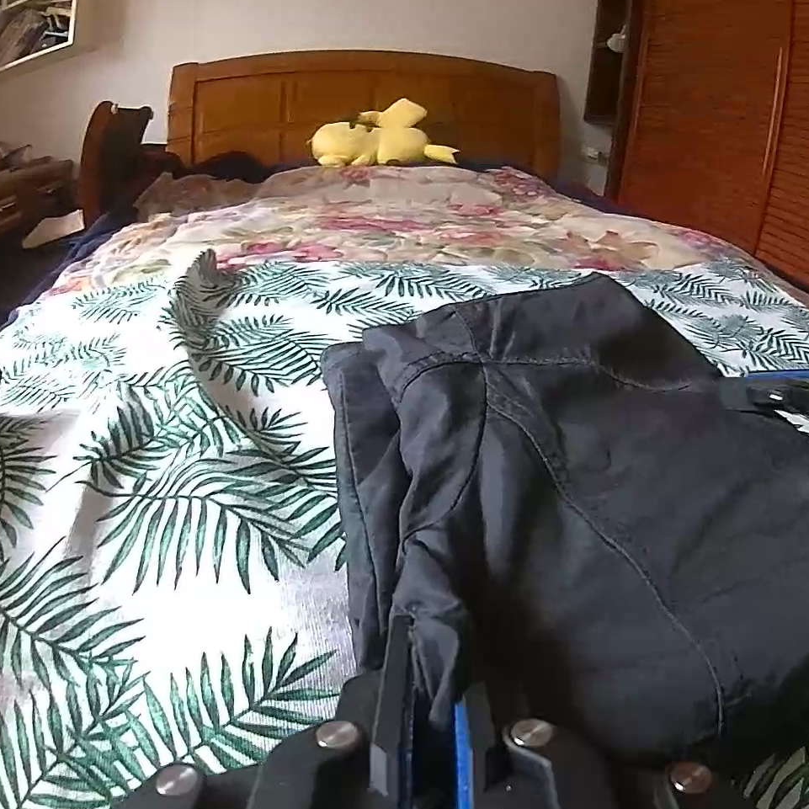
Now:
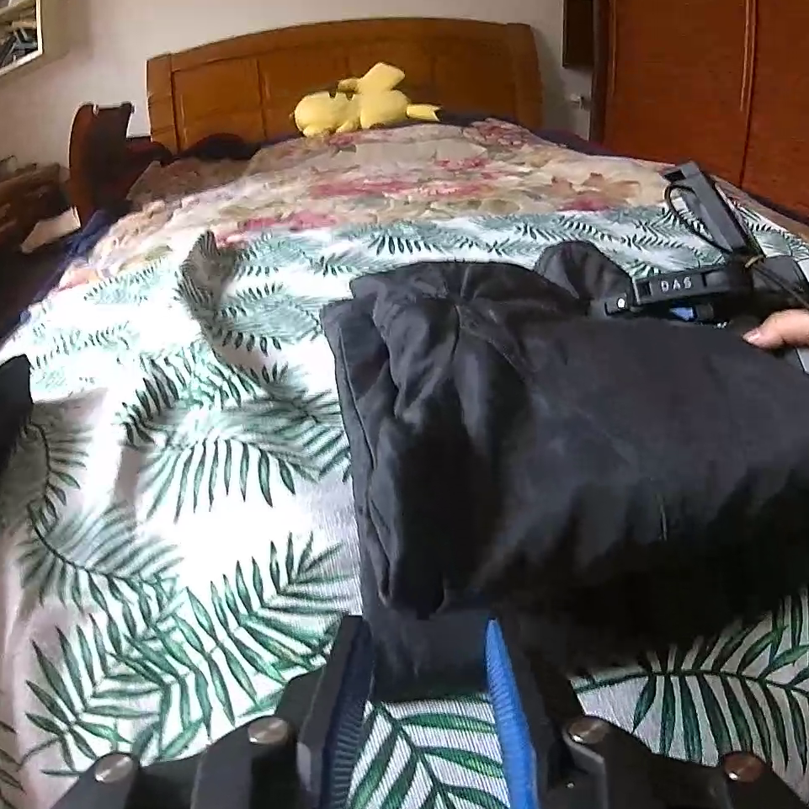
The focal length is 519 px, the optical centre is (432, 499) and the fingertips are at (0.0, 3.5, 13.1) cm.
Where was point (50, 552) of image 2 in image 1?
out of view
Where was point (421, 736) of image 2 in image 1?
out of view
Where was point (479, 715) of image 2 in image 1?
out of view
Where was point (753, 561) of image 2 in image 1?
[790, 693]
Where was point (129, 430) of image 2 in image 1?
[94, 467]
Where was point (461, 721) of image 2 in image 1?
out of view
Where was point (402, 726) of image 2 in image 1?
out of view
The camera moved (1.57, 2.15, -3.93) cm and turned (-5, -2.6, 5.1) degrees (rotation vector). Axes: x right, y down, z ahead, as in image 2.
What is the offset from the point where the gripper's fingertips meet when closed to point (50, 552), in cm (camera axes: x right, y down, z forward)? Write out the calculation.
Same point in image 1: out of view, so can't triangulate
Depth by eye ≈ 22.0 cm
Right of the camera ≈ -20.3 cm
Down from the camera ≈ 2.9 cm
From the fingertips = (right, down, depth) − fingertips = (-20.3, 2.9, 22.0) − (0.0, 3.5, 13.1) = (-20.3, -0.6, 8.9) cm
Would the fingertips close on that exact spot? no
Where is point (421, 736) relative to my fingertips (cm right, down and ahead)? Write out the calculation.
Same point in image 1: out of view, so can't triangulate
Depth by eye ≈ 16.0 cm
Right of the camera ≈ -0.4 cm
Down from the camera ≈ 7.9 cm
From the fingertips = (right, down, depth) − fingertips = (-0.4, 7.9, 16.0) − (0.0, 3.5, 13.1) = (-0.4, 4.4, 2.9) cm
Would the fingertips close on that exact spot? no
